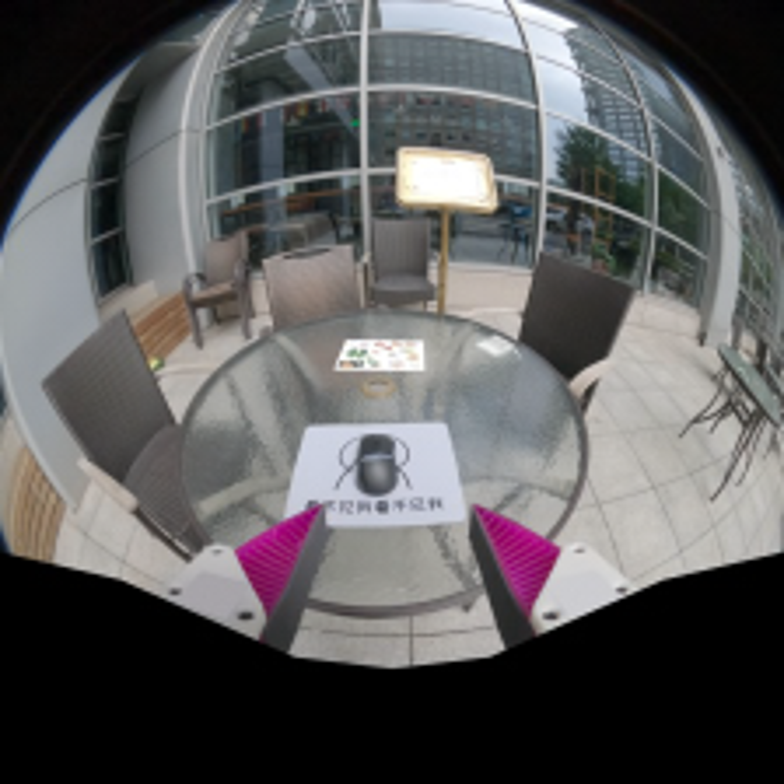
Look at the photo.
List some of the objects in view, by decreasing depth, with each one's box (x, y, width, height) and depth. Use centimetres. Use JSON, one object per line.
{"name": "brown wicker chair", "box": [182, 231, 70, 115], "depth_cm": 266.4}
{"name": "brown wicker chair", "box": [368, 217, 66, 91], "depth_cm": 260.2}
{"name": "wooden bench", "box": [130, 294, 59, 63], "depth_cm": 240.0}
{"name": "brown wicker chair", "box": [262, 245, 98, 84], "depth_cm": 150.1}
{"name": "brown wicker chair", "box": [518, 252, 116, 158], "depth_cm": 118.7}
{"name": "gold sign stand", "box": [396, 147, 101, 168], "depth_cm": 106.7}
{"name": "colorful sticker sheet", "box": [336, 340, 88, 31], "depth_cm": 78.4}
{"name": "black computer mouse", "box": [357, 434, 42, 63], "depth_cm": 46.6}
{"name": "white mouse pad", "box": [287, 424, 179, 104], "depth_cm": 44.3}

